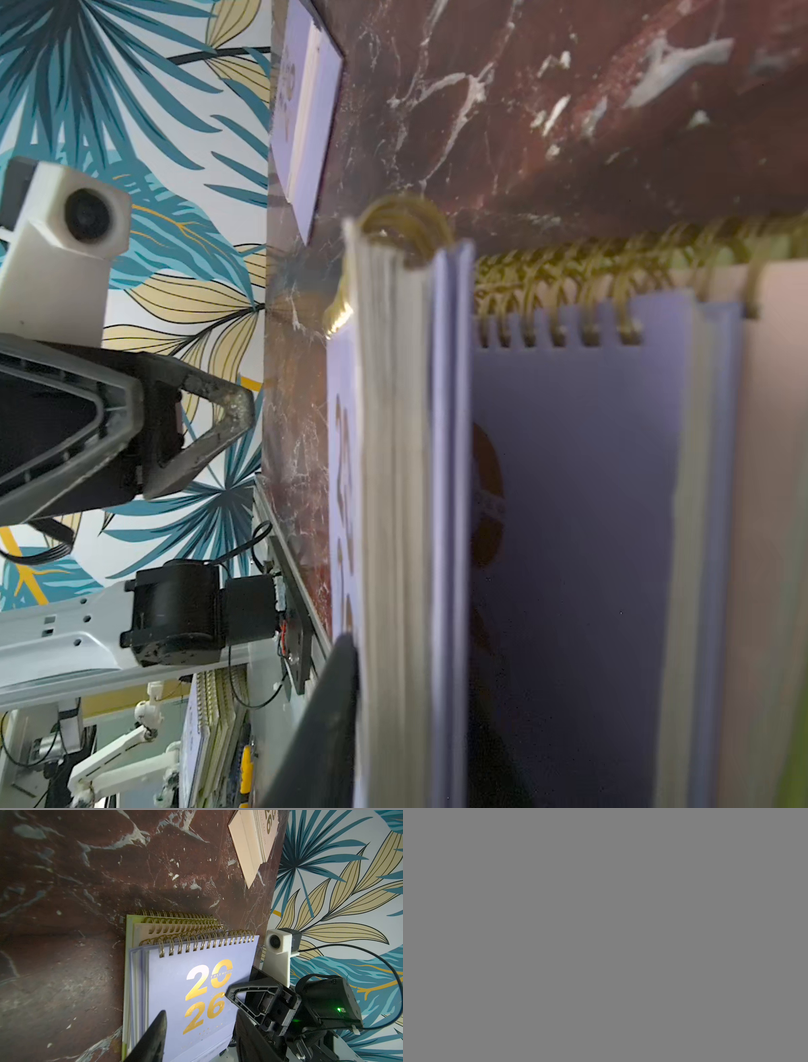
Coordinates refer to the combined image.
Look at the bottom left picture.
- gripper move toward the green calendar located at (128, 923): 7.2 cm to the left, 3.5 cm up and 6.8 cm forward
